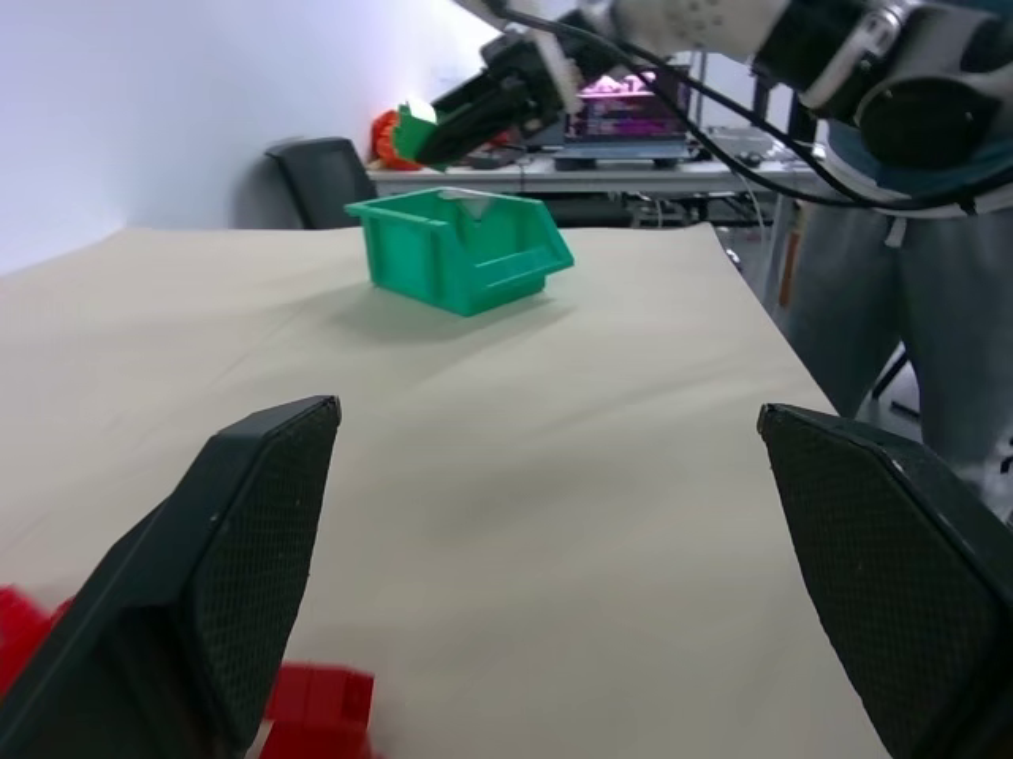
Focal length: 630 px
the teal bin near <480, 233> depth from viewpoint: 0.602 meters
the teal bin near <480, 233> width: 0.179 meters
